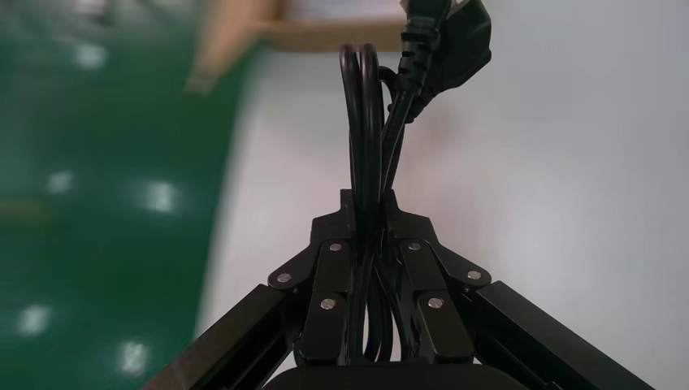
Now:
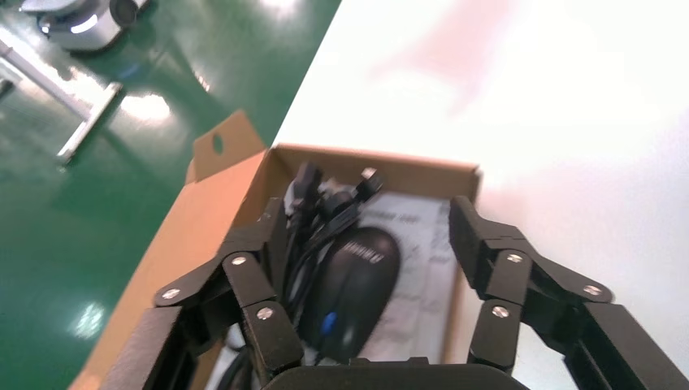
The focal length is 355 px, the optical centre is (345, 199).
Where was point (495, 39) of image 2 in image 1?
out of view
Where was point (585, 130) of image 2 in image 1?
out of view
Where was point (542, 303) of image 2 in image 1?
on the gripper
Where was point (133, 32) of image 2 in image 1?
out of view
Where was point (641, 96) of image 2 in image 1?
out of view
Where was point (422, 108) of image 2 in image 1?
out of view
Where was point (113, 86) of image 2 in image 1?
out of view
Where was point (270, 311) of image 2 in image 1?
on the gripper
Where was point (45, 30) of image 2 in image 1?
out of view
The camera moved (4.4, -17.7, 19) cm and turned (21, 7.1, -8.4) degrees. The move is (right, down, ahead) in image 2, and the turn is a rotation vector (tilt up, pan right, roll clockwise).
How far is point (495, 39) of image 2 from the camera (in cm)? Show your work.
In image 1: out of view, so can't triangulate
Depth ≈ 38.3 cm
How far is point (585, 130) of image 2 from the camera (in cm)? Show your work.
In image 1: out of view, so can't triangulate
Depth ≈ 31.1 cm
